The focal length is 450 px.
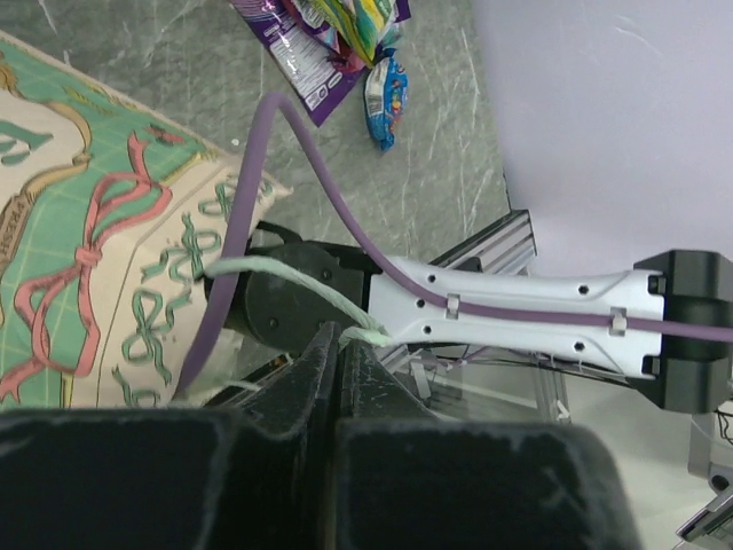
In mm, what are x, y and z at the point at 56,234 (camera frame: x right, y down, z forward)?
(-116, -17, 167)

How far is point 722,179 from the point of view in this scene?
619mm

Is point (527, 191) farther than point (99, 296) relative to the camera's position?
Yes

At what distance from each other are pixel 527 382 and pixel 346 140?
0.69 m

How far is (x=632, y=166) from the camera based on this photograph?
2.257ft

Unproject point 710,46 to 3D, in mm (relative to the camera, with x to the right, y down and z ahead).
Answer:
(443, -297, 570)

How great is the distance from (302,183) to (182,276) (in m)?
0.33

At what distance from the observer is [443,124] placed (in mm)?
665

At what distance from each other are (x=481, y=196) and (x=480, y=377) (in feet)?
1.94

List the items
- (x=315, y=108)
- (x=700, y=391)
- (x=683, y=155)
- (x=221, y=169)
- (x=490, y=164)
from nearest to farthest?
(x=221, y=169)
(x=700, y=391)
(x=315, y=108)
(x=683, y=155)
(x=490, y=164)

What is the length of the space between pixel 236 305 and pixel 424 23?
57.3 centimetres

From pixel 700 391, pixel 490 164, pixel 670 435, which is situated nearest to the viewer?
pixel 700 391

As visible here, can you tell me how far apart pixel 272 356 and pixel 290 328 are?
10.69 inches

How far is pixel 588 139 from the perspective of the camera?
2.346ft

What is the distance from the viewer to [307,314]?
228 mm

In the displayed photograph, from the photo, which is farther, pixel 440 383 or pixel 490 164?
pixel 440 383

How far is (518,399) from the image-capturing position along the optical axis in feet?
3.60

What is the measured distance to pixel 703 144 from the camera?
24.27 inches

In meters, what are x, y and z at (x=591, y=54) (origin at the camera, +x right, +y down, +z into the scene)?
(0.338, -0.334, 0.662)

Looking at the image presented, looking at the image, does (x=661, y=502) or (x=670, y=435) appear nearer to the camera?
(x=670, y=435)

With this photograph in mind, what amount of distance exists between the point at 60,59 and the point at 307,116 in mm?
232

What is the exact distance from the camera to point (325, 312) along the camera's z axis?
0.23 metres

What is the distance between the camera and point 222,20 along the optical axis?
42.7 cm
